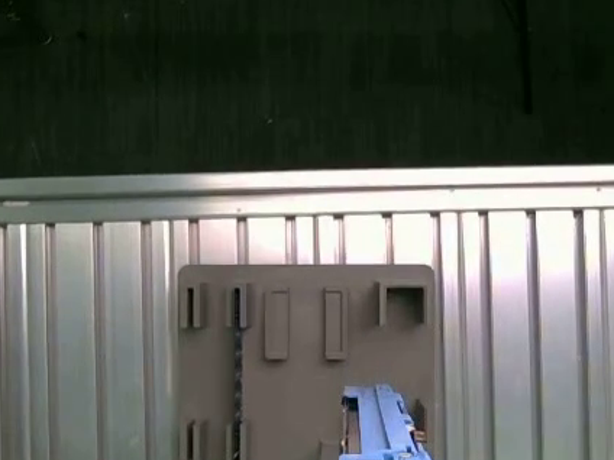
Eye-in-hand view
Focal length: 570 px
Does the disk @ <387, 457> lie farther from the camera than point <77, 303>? no
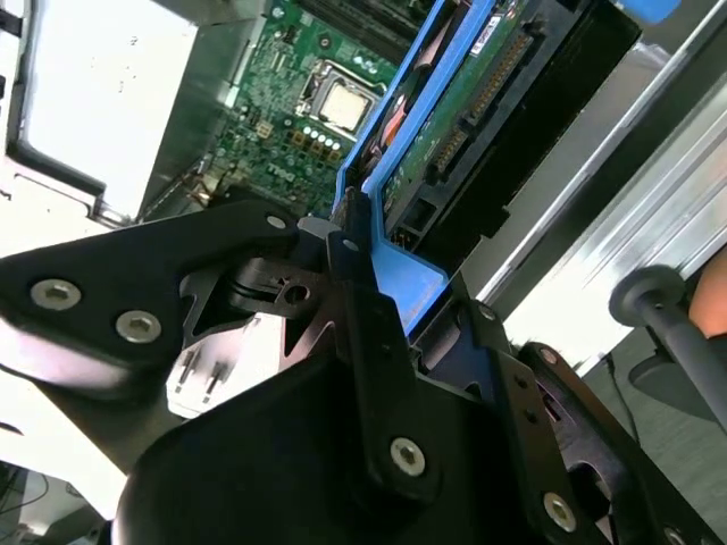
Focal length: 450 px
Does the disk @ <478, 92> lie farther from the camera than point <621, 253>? no
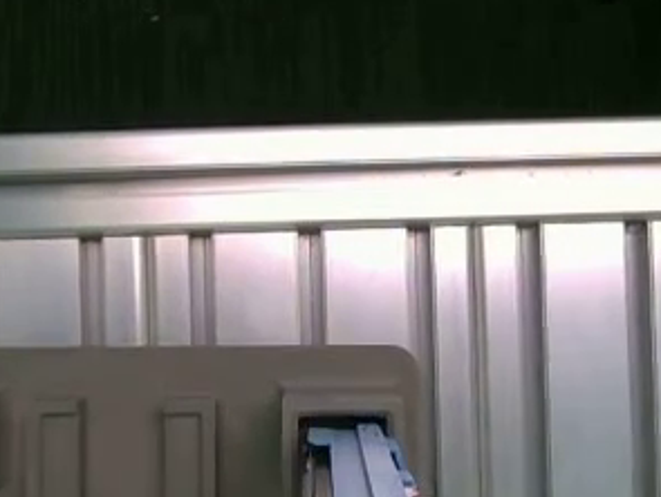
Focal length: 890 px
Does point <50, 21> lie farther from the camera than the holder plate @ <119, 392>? yes
